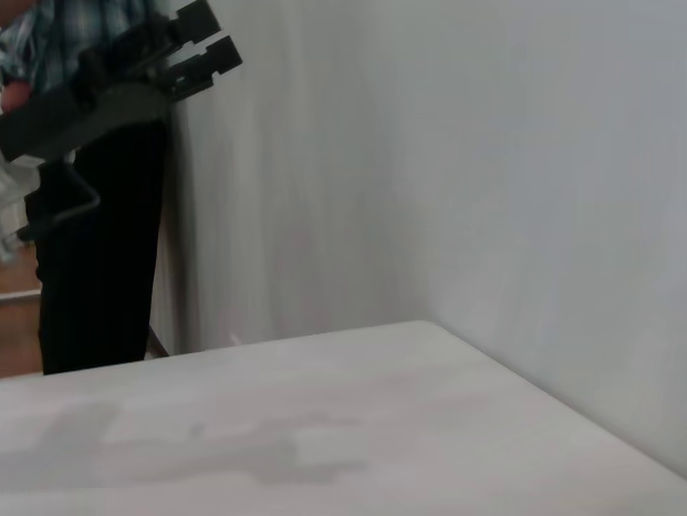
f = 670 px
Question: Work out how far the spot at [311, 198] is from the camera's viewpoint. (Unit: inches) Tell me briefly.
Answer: The spot at [311, 198] appears at a camera distance of 44.6 in.

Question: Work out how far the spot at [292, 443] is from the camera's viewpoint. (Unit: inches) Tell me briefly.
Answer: The spot at [292, 443] appears at a camera distance of 22.3 in.

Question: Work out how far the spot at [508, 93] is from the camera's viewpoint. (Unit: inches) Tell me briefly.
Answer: The spot at [508, 93] appears at a camera distance of 26.7 in.

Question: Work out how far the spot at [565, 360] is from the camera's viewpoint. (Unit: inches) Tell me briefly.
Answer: The spot at [565, 360] appears at a camera distance of 25.4 in.

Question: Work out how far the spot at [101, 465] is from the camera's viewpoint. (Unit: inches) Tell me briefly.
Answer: The spot at [101, 465] appears at a camera distance of 20.8 in.

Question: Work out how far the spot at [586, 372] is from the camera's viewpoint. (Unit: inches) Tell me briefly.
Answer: The spot at [586, 372] appears at a camera distance of 24.5 in.

